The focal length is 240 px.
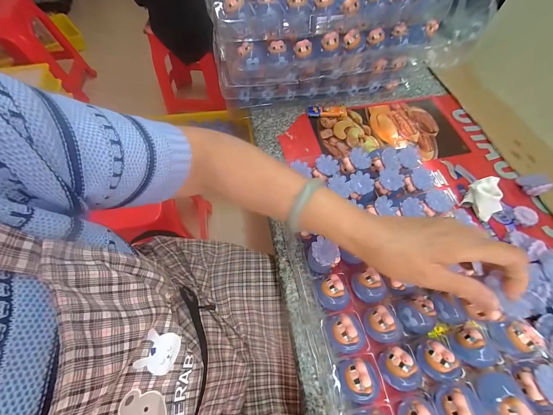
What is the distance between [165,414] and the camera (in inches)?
7.96

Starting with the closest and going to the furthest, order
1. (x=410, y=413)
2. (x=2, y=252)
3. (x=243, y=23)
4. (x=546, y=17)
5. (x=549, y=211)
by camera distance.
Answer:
(x=2, y=252), (x=410, y=413), (x=243, y=23), (x=549, y=211), (x=546, y=17)

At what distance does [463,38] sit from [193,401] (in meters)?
0.880

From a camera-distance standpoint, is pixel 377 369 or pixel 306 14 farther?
pixel 306 14

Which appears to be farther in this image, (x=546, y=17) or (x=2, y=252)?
(x=546, y=17)

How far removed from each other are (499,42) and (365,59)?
556 millimetres

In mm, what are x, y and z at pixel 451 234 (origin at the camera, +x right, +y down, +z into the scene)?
(146, 23, 202)

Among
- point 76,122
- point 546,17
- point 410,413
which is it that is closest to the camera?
point 76,122

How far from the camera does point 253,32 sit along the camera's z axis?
0.379m

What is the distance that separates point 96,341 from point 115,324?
0.015 m

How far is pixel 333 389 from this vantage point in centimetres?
28.2

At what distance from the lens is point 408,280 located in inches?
8.55

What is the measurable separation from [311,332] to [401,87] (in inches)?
20.43

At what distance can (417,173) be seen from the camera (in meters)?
0.383

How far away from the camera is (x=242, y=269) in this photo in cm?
41.7

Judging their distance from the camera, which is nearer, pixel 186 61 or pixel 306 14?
pixel 306 14

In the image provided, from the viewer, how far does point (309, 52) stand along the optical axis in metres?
0.415

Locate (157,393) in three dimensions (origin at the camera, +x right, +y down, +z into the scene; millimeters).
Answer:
(-100, 156, 203)

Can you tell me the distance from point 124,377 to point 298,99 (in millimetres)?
500

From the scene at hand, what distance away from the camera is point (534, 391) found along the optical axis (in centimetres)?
25.2

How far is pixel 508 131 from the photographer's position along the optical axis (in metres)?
0.504

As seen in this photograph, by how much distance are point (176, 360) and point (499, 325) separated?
1.172 ft

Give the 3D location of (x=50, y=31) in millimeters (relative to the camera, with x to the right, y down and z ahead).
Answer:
(-1481, -1156, 1585)
